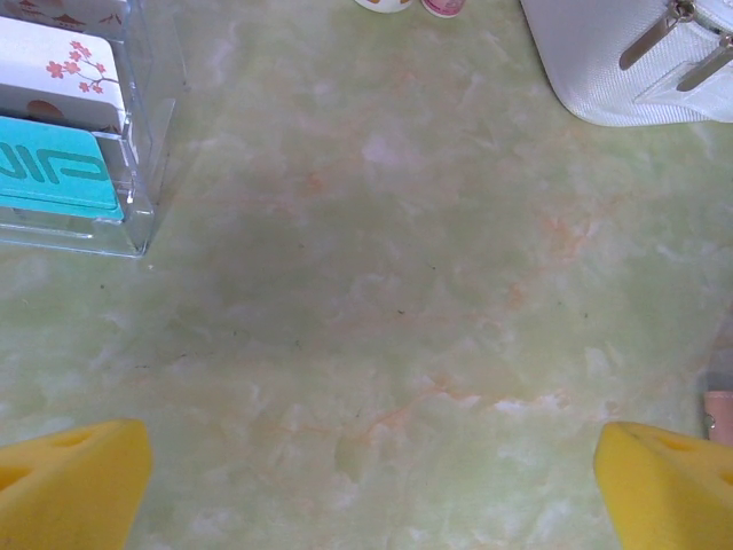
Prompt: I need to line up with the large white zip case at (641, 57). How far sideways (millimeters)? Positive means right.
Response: +136

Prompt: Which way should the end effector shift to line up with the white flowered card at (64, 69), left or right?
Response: left

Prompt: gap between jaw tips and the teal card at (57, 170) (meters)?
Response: 0.164

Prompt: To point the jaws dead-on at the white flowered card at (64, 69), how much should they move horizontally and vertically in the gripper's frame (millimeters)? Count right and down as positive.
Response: [-109, -59]

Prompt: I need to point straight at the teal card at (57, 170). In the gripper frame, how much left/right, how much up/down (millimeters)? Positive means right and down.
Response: [-125, -23]

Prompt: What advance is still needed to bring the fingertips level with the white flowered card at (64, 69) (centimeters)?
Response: 10.1

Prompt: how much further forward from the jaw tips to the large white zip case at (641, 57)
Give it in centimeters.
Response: 18.7

